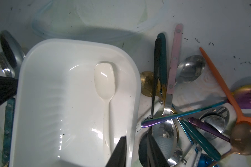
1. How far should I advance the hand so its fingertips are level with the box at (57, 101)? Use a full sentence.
Ignoring sideways offset, the box at (57, 101) is ahead of the fingertips along the approach axis by 0.086 m.
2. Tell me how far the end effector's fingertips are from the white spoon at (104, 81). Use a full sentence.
The distance separating the white spoon at (104, 81) from the fingertips is 0.113 m.
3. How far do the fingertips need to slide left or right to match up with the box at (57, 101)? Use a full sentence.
With respect to the gripper tips, the lateral displacement of the box at (57, 101) is 0.150 m to the left.
